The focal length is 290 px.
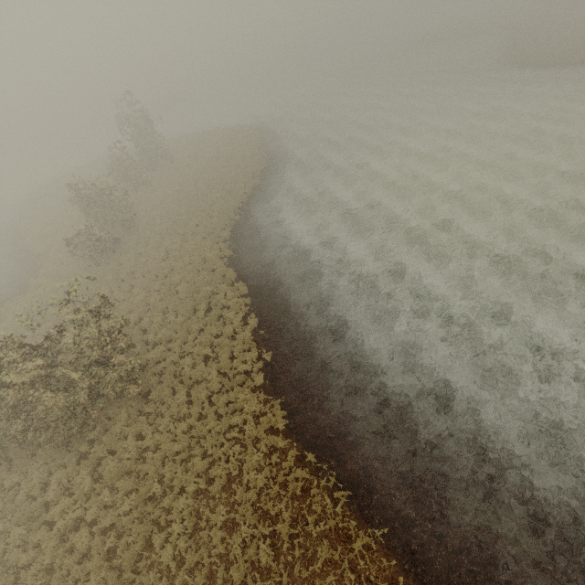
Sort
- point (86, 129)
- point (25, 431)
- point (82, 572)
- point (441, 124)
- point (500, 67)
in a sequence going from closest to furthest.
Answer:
point (82, 572) < point (25, 431) < point (441, 124) < point (500, 67) < point (86, 129)

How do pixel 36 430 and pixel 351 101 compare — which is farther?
pixel 351 101

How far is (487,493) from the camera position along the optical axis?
29.3 feet

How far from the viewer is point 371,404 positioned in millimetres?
11438

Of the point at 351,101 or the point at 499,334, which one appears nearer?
the point at 499,334

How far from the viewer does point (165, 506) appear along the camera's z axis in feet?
33.3

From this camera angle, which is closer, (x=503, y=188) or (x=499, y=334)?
(x=499, y=334)

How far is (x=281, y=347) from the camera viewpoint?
14.1 m

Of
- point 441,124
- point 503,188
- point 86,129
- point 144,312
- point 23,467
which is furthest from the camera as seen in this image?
point 86,129

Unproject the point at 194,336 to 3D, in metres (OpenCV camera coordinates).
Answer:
(-5.23, 2.36, 15.56)

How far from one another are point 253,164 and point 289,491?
28.8 m

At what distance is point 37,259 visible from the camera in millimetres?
26047

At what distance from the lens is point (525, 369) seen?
1131 cm

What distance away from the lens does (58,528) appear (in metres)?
10.4

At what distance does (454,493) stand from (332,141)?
32.2 m

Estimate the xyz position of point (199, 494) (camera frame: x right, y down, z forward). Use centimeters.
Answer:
(-329, 719, 1038)
